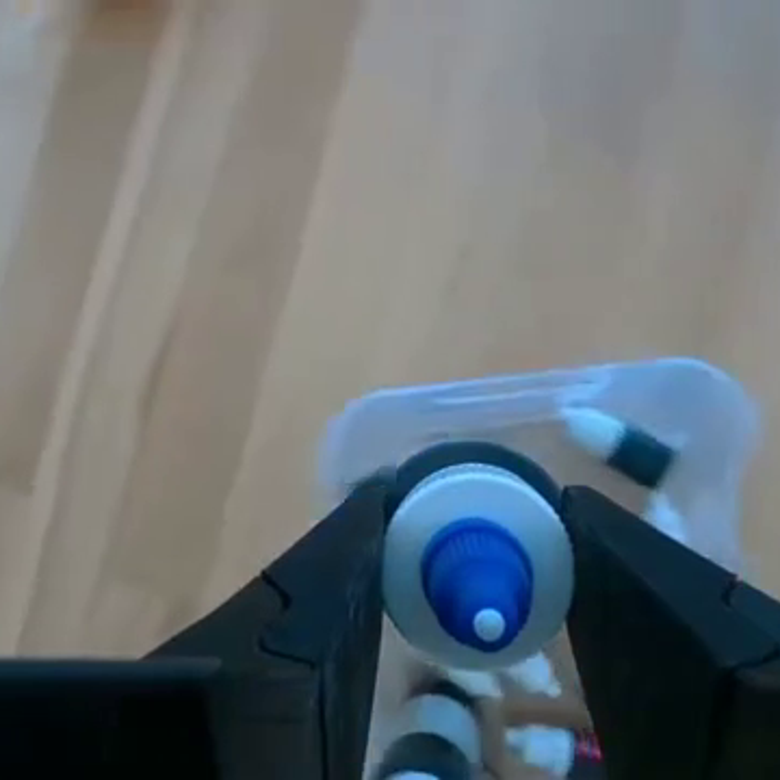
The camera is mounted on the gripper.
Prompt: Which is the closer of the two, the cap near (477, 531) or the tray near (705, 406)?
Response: The cap is closer.

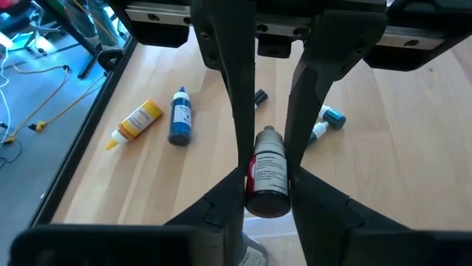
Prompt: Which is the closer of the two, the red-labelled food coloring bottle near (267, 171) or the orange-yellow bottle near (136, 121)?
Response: The red-labelled food coloring bottle is closer.

